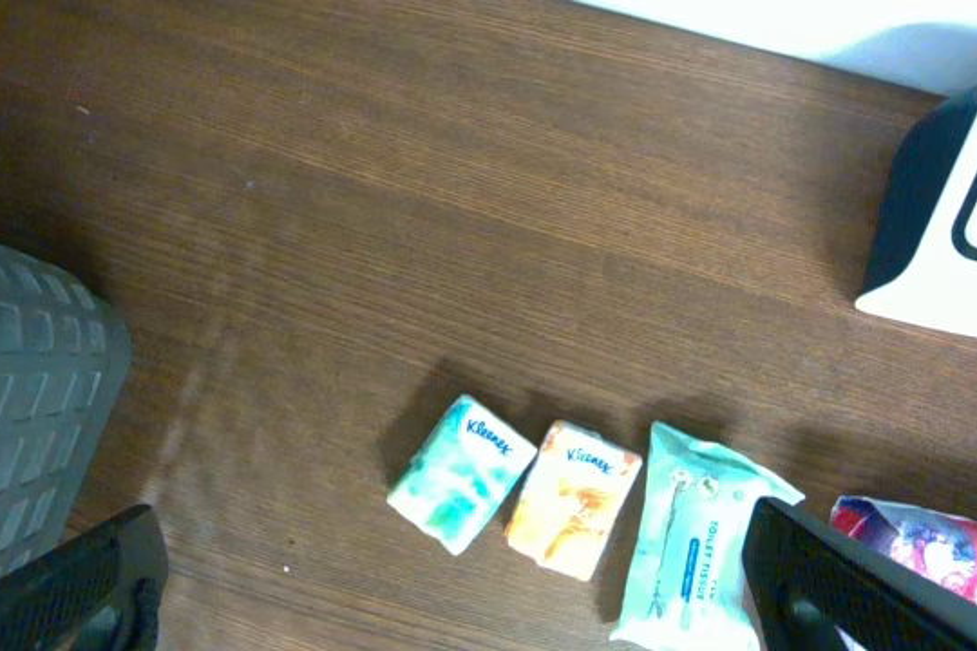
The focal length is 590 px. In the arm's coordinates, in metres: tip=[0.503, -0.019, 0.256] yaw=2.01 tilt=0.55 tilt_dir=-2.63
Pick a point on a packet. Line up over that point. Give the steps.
Packet: pixel (585, 472)
Where the gripper would land: (477, 427)
Error right in the image ≈ 0.061 m
Error up in the image ≈ -0.024 m
Image right, in the arm's axes = (cos(yaw), sin(yaw)) = (cos(2.01), sin(2.01)) = (-0.425, 0.905)
Image up, in the arm's axes = (-sin(yaw), cos(yaw)) = (-0.905, -0.425)
Move = error right × image right + error up × image up = 0.061 × (-0.425, 0.905) + (-0.024) × (-0.905, -0.425) = (-0.004, 0.065) m
Target = tip + move = (0.503, -0.019) + (-0.004, 0.065) = (0.499, 0.046) m
Distance to move = √((-0.004)² + 0.065²) = 0.065 m
Lined up to begin with (within 0.02 m)? 0.065 ≥ 0.02, so no
